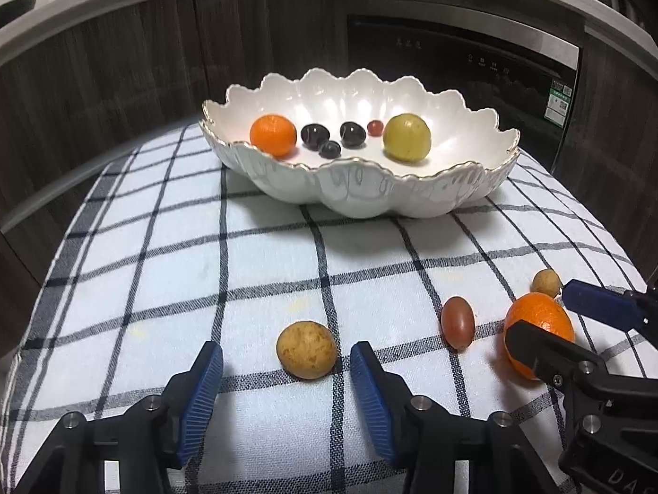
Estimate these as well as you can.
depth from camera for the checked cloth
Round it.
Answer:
18 cm
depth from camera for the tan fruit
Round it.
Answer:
12 cm
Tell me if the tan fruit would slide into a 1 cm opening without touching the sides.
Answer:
no
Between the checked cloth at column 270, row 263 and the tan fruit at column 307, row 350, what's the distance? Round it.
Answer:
8 cm
